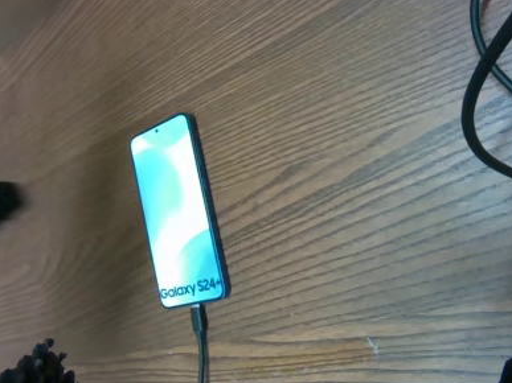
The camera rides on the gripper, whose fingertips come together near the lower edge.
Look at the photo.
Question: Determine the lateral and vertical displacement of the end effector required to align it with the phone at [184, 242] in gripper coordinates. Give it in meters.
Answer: It's 0.091 m left and 0.095 m down.

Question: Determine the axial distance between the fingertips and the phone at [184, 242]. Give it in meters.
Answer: The phone at [184, 242]: 0.250 m.

